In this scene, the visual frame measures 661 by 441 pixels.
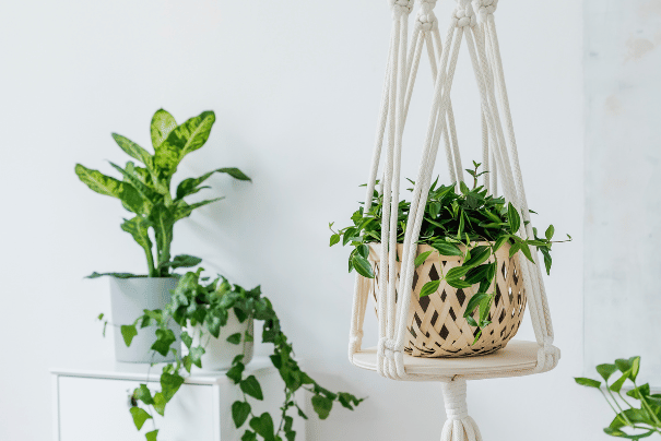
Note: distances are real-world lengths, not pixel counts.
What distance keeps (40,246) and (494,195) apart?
1.55 meters

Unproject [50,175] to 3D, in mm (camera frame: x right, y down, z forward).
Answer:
(-747, -121, 2454)

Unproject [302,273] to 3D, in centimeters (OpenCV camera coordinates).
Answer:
(-7, 12, 216)

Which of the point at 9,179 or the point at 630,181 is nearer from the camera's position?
the point at 630,181

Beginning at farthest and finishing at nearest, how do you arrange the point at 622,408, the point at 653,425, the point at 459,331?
the point at 622,408 > the point at 653,425 > the point at 459,331

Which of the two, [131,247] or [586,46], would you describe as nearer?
[586,46]

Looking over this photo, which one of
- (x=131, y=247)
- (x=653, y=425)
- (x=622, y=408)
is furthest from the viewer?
(x=131, y=247)

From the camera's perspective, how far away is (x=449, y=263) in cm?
114

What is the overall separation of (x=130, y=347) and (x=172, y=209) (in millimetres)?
323

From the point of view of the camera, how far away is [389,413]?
2.08 metres

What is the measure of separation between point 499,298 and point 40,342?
166 cm

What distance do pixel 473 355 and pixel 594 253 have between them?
791 mm

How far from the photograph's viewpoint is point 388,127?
117 cm

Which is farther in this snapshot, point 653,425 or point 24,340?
point 24,340

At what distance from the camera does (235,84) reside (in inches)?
87.9

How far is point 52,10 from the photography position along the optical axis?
8.04ft

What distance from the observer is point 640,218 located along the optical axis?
1.85 metres

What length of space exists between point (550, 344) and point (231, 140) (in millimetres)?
1246

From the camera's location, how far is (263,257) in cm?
220

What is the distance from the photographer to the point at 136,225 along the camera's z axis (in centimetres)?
208

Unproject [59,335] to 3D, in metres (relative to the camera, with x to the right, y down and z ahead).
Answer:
(-0.72, 0.31, 2.44)

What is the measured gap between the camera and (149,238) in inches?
83.3

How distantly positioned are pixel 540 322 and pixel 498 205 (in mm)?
158
